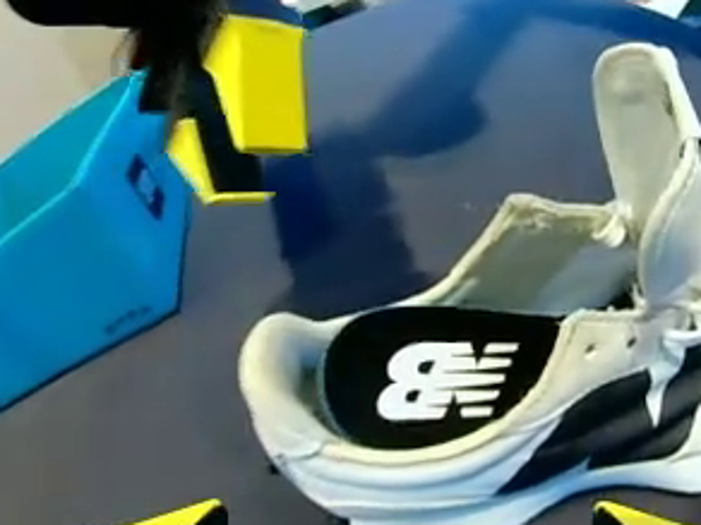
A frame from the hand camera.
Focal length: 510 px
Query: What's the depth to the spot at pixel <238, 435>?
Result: 293 mm
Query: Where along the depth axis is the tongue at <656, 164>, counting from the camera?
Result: 135 mm
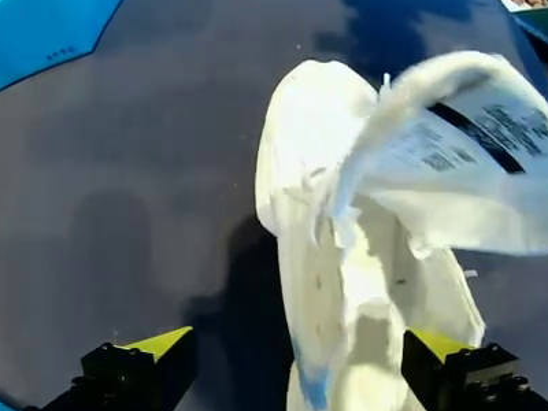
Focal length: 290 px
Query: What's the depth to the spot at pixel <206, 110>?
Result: 233 mm
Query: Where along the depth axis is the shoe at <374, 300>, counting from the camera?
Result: 171 mm
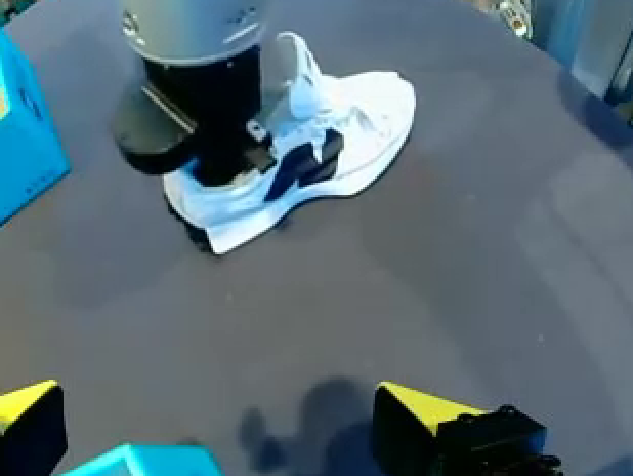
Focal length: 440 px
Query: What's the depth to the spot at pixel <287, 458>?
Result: 353 mm
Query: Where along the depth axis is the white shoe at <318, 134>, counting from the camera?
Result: 401 mm
